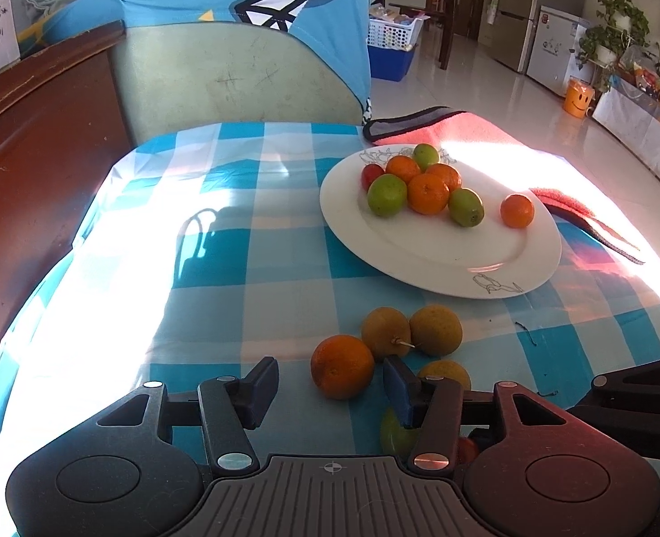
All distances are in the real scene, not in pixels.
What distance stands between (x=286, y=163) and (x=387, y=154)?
0.335ft

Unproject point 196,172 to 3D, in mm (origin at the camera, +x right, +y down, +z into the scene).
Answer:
(-140, -102, 323)

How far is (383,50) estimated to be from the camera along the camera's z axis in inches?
57.76

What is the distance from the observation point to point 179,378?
6.66 inches

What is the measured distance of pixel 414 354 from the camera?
181 mm

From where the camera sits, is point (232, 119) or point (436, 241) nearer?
point (436, 241)

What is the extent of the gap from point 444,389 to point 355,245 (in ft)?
0.463

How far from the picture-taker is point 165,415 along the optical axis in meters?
0.076

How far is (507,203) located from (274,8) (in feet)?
1.041

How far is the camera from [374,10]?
130.2cm

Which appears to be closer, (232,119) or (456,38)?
(232,119)

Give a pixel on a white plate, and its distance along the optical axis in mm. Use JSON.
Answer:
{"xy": [423, 259], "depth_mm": 222}

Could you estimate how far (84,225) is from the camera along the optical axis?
26.9 cm

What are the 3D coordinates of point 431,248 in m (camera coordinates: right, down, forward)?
(0.074, -0.015, 0.235)

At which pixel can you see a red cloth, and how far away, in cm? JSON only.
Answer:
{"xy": [468, 129], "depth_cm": 34.8}

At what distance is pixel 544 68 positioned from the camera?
1.975 m

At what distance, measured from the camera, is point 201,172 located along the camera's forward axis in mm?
323

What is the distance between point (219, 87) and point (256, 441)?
1.259 ft

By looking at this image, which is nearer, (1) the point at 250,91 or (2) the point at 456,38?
(1) the point at 250,91

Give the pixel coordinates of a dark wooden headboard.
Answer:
(28,160)
